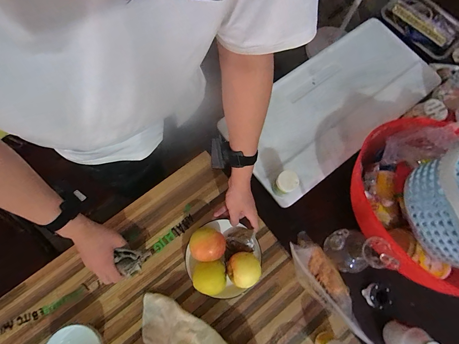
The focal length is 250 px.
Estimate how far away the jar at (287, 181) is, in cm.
61.6
